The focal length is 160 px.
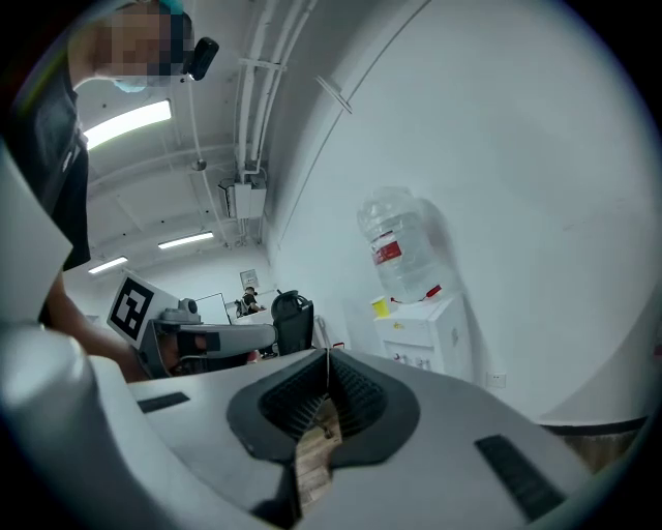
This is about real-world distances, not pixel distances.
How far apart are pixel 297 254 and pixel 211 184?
205.2 centimetres

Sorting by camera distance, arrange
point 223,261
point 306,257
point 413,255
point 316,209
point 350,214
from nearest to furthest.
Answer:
1. point 413,255
2. point 350,214
3. point 316,209
4. point 306,257
5. point 223,261

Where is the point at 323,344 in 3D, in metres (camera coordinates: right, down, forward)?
(-0.091, 0.961, 1.920)

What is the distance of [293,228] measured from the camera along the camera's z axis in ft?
7.08

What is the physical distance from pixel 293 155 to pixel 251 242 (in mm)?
3473

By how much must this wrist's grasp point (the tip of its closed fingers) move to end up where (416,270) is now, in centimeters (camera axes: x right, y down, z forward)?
(32.7, -5.2, 43.1)

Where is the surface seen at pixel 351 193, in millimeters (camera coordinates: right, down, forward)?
(146, -541, 1020)

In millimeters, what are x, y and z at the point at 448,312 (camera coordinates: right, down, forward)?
(420, 148, 468)

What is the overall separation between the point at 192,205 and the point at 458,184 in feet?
13.29

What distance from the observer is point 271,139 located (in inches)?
74.27

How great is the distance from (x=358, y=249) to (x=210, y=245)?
4.48 meters

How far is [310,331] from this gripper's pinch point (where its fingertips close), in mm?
1216

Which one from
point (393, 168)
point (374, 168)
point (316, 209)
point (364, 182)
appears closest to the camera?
point (393, 168)

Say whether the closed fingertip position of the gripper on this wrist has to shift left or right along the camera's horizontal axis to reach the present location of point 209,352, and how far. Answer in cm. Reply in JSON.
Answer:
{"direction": "left", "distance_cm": 11.0}

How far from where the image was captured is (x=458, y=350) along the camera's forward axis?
470mm

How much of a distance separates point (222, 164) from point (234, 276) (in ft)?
9.92

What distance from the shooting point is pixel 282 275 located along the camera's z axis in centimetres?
338.5

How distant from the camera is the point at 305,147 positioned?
134.4 centimetres

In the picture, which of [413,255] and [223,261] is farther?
[223,261]

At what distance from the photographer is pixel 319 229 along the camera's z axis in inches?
60.59

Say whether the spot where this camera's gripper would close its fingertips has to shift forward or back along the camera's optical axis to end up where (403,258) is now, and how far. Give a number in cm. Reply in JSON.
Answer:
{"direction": "forward", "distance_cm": 43.8}

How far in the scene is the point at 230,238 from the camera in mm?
3881

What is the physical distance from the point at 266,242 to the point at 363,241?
12.314 ft

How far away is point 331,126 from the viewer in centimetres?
96.4

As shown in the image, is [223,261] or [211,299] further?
[223,261]

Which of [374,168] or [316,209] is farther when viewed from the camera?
[316,209]

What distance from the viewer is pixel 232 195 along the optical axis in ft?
7.10
